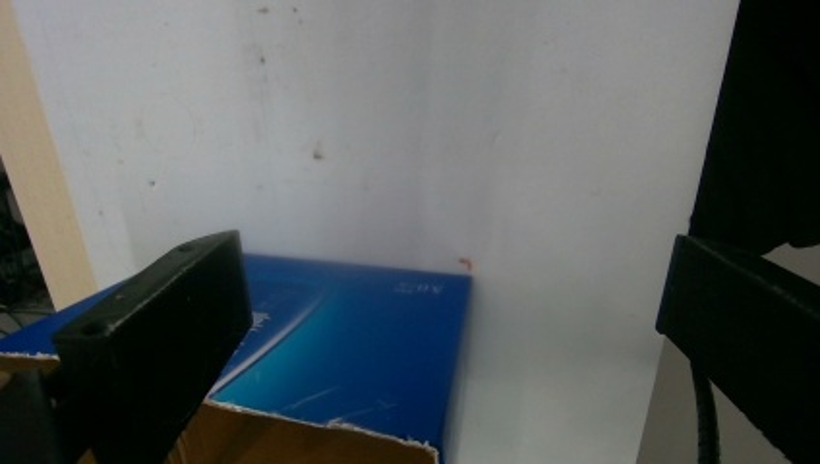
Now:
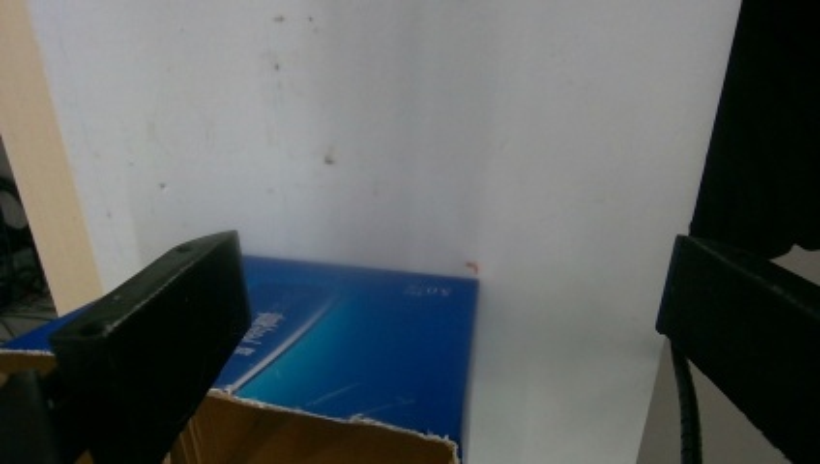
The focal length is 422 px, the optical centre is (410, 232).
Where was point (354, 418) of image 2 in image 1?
[332, 423]
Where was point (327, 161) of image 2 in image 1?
[316, 156]
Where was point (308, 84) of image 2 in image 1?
[294, 77]
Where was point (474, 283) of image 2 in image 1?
[467, 280]
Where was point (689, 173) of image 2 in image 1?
[689, 164]
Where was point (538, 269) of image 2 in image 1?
[533, 266]
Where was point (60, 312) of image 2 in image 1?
[58, 308]
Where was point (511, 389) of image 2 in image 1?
[507, 388]
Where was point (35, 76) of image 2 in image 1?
[23, 73]
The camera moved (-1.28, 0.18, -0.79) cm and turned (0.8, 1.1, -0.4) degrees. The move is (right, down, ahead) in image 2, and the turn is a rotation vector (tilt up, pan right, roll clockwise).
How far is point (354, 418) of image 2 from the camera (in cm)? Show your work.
Same point in image 1: (332, 423)
Lens distortion: small
Corrected for the turn = (332, 423) rotated by (-0.8, -1.1, 0.4) degrees = (322, 430)
Parallax in x = 322 - 354 = -32 px
Pixels from centre = 322 - 410 = -88 px
Depth = (focal length × move right - pixels from centre × move ahead) / parallax = (422 × (-1.28) - (-88) × (-0.79)) / (-32) = (-540.16 - 69.52) / (-32) = -609.68 / (-32) = 19.1 cm
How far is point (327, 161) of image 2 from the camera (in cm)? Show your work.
Same point in image 1: (316, 156)
Lens distortion: small
Corrected for the turn = (316, 156) rotated by (-0.8, -1.1, 0.4) degrees = (308, 161)
Parallax in x = 308 - 327 = -19 px
Pixels from centre = 308 - 410 = -102 px
Depth = (focal length × move right - pixels from centre × move ahead) / parallax = (422 × (-1.28) - (-102) × (-0.79)) / (-19) = (-540.16 - 80.58) / (-19) = -620.74 / (-19) = 32.7 cm
